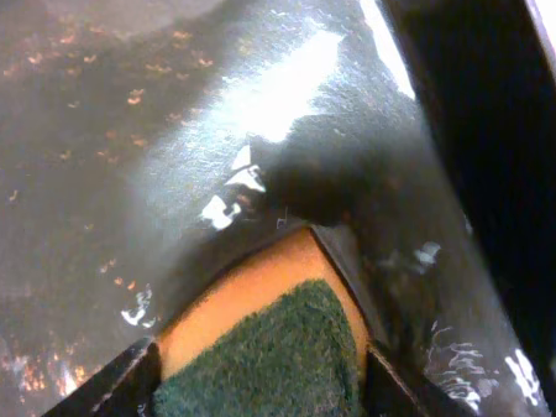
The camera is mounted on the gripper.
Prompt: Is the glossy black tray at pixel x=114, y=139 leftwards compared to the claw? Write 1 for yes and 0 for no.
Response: 1

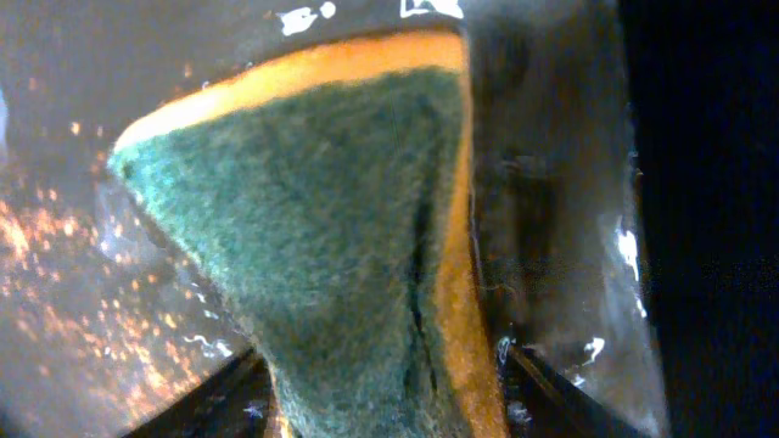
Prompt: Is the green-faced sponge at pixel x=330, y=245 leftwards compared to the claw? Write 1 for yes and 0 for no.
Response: 1

